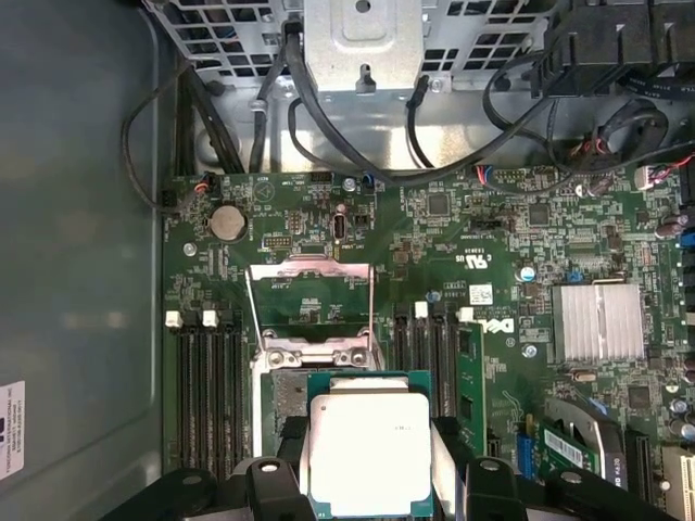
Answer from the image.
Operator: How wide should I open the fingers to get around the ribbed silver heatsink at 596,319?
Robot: 1.9 inches
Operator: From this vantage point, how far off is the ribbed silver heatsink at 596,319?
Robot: 9.2 inches
